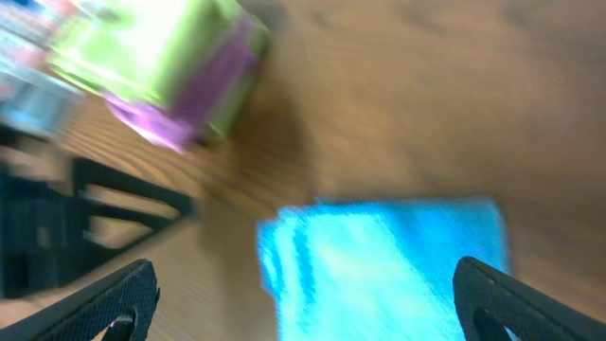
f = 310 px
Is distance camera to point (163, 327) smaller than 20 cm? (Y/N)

N

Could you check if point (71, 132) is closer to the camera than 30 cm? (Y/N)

N

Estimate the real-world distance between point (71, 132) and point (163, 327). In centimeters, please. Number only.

35.6

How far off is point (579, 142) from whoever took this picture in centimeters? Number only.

21.8

